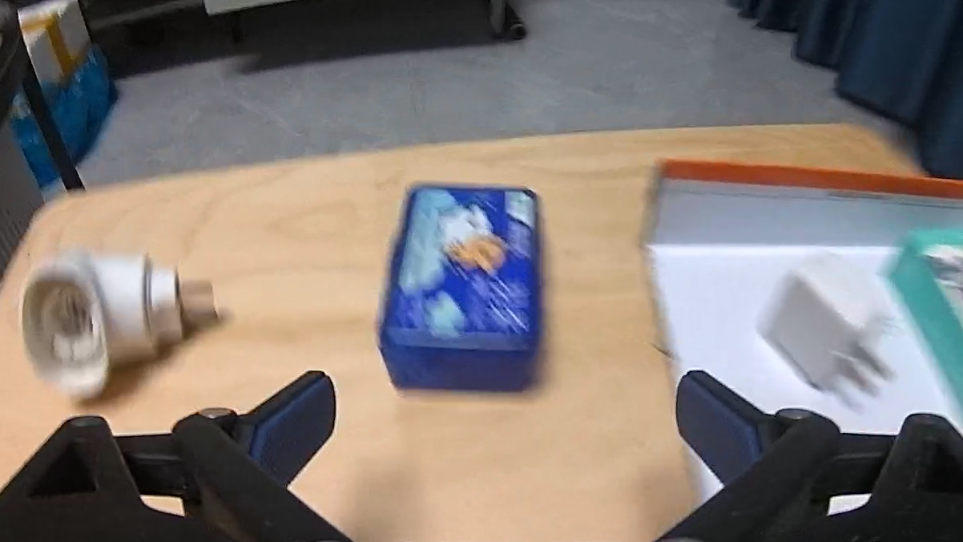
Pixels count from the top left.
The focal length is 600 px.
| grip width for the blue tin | 58 mm |
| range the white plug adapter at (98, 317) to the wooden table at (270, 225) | 109 mm |
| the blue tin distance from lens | 218 mm |
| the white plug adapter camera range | 188 mm |
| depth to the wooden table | 284 mm |
